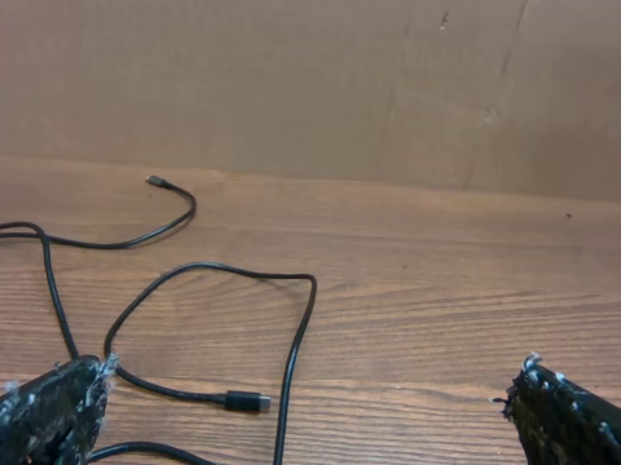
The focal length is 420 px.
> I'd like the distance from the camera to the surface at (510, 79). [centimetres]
The surface at (510, 79) sits about 56.9 centimetres away.
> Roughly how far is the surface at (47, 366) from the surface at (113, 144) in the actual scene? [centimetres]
Close to 38.1 centimetres.
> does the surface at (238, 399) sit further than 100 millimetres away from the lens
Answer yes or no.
Yes.
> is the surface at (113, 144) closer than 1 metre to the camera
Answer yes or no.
Yes.
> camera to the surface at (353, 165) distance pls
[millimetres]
Looks like 622 millimetres.
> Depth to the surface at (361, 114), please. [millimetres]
It's 584 millimetres away.
